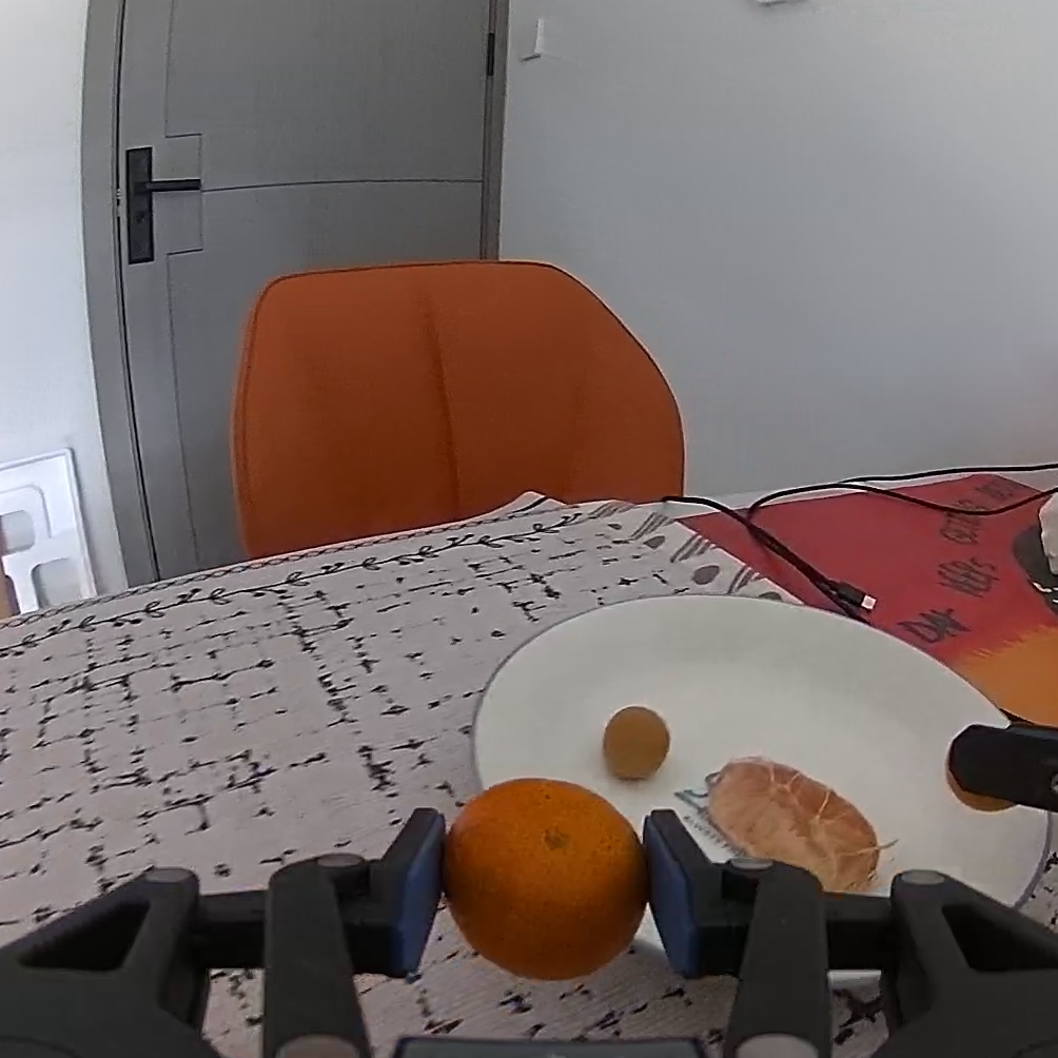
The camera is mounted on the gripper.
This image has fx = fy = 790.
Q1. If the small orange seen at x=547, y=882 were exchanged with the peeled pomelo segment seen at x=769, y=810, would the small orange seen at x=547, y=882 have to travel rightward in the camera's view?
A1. yes

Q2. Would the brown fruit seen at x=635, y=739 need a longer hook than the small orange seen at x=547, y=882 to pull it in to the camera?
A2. yes

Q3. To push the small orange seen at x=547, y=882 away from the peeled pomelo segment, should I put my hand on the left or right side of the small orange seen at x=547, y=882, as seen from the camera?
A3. right

